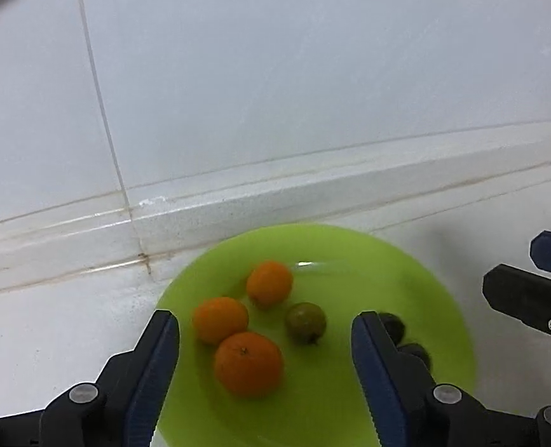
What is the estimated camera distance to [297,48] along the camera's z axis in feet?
0.832

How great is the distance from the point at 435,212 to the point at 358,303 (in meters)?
0.146

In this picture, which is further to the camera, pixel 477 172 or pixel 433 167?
pixel 477 172

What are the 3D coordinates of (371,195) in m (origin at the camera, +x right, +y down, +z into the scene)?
(0.090, -0.026, 0.358)

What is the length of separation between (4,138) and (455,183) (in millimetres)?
418

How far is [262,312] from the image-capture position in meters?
0.271

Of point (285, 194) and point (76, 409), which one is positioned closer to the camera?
point (76, 409)

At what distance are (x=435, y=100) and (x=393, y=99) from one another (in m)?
0.051

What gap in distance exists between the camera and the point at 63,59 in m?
0.201

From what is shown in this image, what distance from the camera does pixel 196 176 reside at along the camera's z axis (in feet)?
0.980

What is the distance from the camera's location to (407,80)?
0.301 m

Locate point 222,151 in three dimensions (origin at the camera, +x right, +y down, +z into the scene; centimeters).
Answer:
(-4.0, -5.5, 29.1)

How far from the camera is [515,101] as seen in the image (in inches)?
14.29

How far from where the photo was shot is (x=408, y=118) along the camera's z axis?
1.082 ft

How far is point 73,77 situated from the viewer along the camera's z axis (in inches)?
8.35

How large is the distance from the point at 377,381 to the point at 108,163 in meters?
0.240

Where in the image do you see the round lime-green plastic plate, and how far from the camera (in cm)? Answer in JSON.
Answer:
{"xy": [434, 297], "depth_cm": 26.7}

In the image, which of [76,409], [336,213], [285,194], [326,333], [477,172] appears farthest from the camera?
[477,172]
